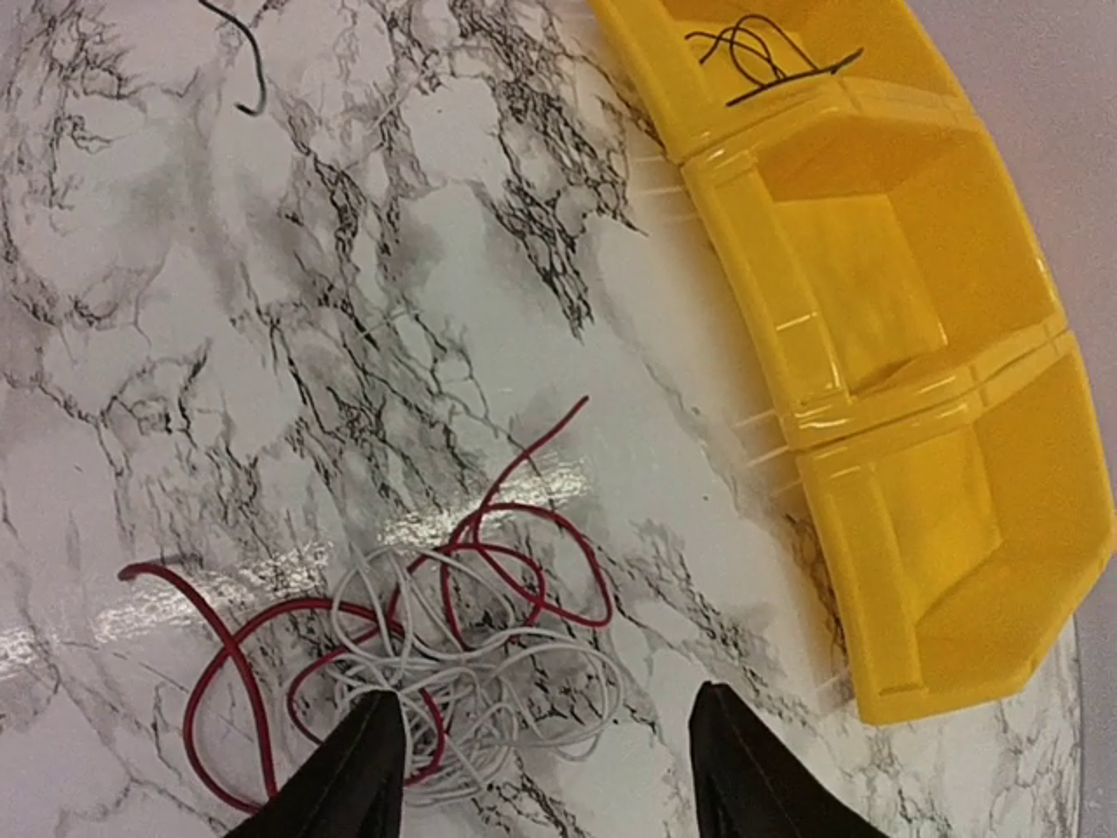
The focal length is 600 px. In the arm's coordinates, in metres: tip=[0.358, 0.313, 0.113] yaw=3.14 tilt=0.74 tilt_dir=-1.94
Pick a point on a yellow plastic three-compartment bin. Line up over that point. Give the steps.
Yellow plastic three-compartment bin: pixel (847, 178)
Where the gripper would land: (453, 639)
Offset right in the picture ≈ 0.182 m
Offset up in the picture ≈ 0.198 m
Picture right, in the arm's axes = (cos(yaw), sin(yaw)) = (cos(3.14), sin(3.14)) = (-1.000, 0.002)
Picture up, in the arm's axes = (-sin(yaw), cos(yaw)) = (-0.002, -1.000)
Move = offset right · picture right + offset up · picture up = 0.182 · (-1.000, 0.002) + 0.198 · (-0.002, -1.000) = (-0.182, -0.198) m
Target = tip + move = (0.358, 0.313) + (-0.182, -0.198) = (0.176, 0.115) m
Length of the move = √((-0.182)² + (-0.198)²) = 0.269 m
Lined up before the move (within 0.02 m)? 0.269 ≥ 0.02, so no
